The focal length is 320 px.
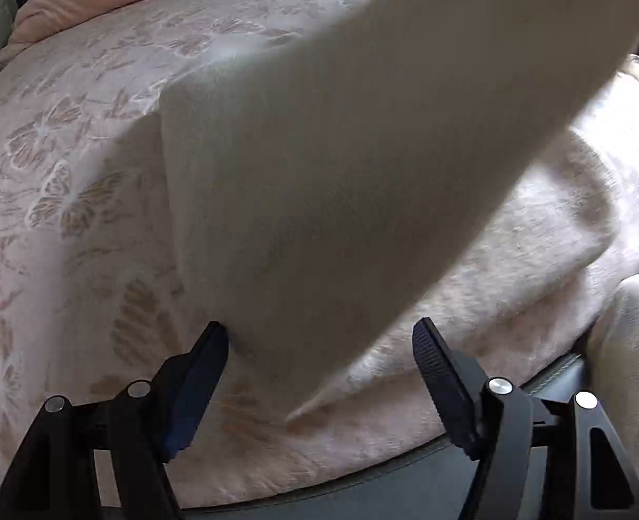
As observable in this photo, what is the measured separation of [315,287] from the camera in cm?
12.5

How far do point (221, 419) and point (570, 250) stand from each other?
9.72 inches

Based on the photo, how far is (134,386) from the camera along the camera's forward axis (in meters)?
0.070

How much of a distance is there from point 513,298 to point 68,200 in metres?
0.329

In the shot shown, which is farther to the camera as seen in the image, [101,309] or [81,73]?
[81,73]

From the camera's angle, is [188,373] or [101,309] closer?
[188,373]

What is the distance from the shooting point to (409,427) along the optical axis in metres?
0.153

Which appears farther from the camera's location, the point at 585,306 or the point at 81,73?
the point at 81,73

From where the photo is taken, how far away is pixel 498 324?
165 millimetres

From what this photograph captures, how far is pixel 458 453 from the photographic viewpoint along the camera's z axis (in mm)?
158

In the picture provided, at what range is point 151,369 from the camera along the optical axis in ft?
0.475

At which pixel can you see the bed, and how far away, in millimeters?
[58,190], 207 millimeters

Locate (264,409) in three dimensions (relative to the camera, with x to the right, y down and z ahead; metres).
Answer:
(-0.027, 0.073, 0.144)

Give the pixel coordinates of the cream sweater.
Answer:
(372, 148)

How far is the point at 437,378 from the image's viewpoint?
0.086 m

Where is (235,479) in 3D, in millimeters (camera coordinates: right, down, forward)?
(-43, 114, 134)

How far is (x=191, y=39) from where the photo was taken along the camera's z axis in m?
0.357

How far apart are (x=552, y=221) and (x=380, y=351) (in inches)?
6.52

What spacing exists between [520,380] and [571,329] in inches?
2.29
